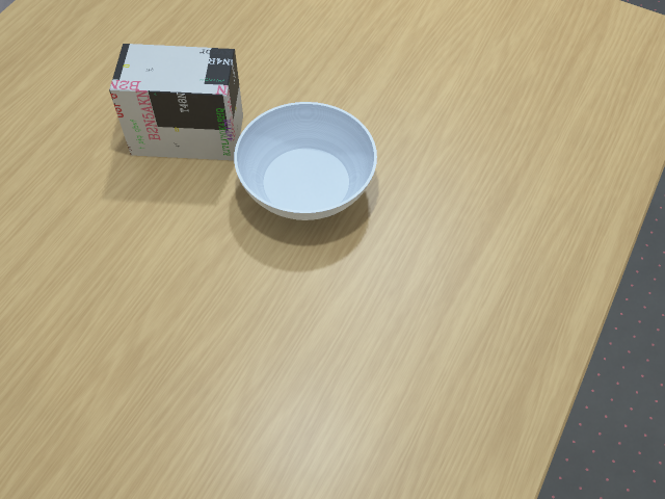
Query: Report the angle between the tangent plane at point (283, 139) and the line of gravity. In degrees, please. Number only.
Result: 38
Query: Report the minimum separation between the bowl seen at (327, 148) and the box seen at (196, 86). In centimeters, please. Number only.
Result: 1.0
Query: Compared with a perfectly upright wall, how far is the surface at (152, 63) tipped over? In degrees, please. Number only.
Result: 90
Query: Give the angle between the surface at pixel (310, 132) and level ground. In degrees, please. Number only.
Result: 54
